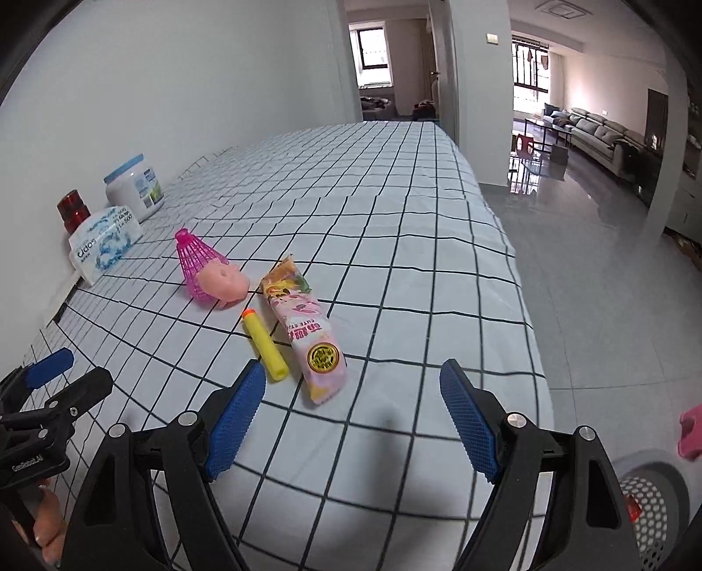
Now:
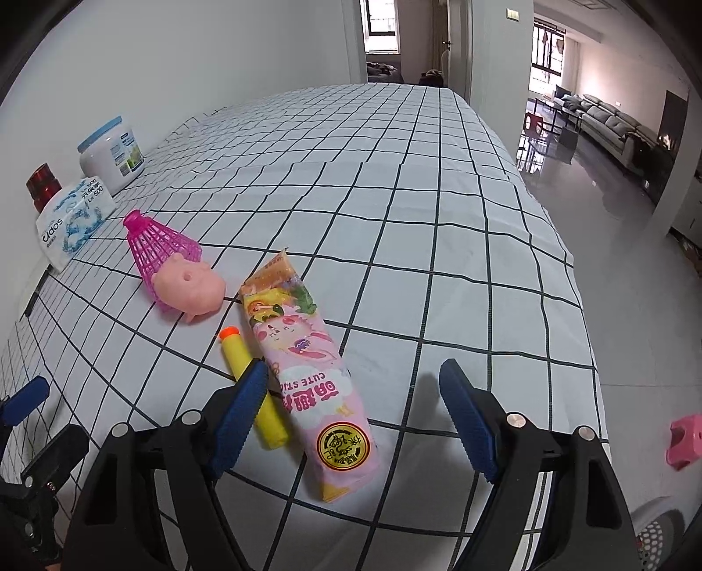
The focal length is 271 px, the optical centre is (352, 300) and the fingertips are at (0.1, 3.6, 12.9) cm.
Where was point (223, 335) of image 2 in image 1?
[245, 314]
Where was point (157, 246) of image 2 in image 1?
[199, 255]
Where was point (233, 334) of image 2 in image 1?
[252, 313]
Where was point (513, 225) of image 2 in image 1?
[460, 231]
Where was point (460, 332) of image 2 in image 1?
[408, 301]
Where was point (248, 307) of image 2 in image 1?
[267, 291]
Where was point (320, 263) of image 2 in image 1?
[315, 266]
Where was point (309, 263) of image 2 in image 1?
[308, 266]
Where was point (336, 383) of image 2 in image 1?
[320, 324]
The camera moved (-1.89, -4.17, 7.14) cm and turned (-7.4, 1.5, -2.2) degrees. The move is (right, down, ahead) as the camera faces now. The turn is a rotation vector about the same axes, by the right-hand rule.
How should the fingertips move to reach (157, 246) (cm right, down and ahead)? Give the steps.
In image 1: (199, 255)
Lens distortion: large, but it has little effect on this depth
Corrected for the turn = (199, 255) rotated by (7.4, -1.5, 2.2) degrees = (187, 211)
Parallax in y = 211 - 246 = -35 px
Pixels from centre = 211 - 300 = -89 px
Depth = (focal length * move down - pixels from centre * move ahead) / parallax = (271 * (-4.17) - (-89) * 7.14) / (-35) = (-1130.07 - (-635.46)) / (-35) = -494.61 / (-35) = 14.1 cm
Right of the camera: about -12.8 cm
Down from the camera: about -3.5 cm
From the fingertips = (right, down, depth) - fingertips = (-12.8, -3.5, 14.1) - (0.1, 3.6, 12.9) = (-12.9, -7.1, 1.2) cm
Between the fingers? no
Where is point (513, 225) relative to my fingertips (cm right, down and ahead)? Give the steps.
In image 1: (460, 231)
Lens distortion: too large to triangulate
Depth: about 18.3 cm
Right of the camera: about 13.0 cm
Down from the camera: about -5.9 cm
From the fingertips = (right, down, depth) - fingertips = (13.0, -5.9, 18.3) - (0.1, 3.6, 12.9) = (12.9, -9.5, 5.4) cm
Between the fingers? no
